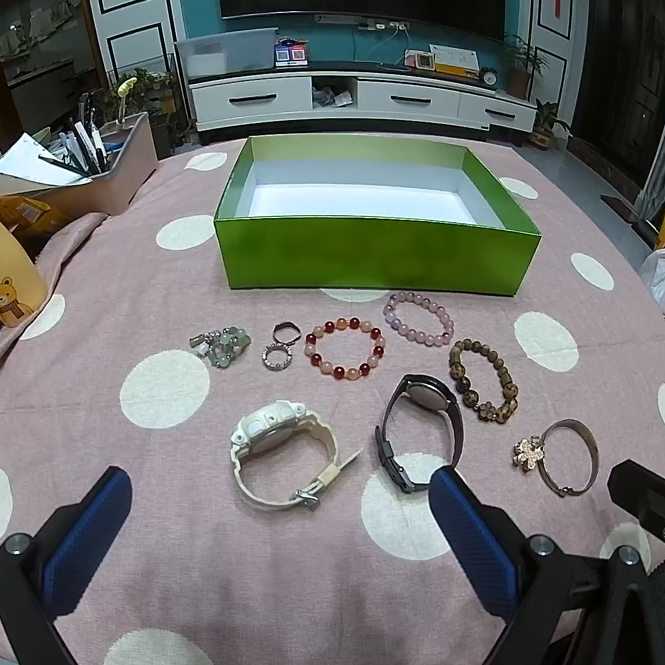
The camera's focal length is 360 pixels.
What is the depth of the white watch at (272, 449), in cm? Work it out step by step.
True span ≈ 5.9 cm
Edge pixels: (239, 423), (322, 489)
Span in the image = √((322 - 239)² + (489 - 423)²) = 106 px
Distance = focal length × true span / span in the image = 360 × 5.9 / 106 = 20.0 cm
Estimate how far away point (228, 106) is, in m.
1.471
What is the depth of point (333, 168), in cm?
40.1
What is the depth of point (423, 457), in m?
0.216
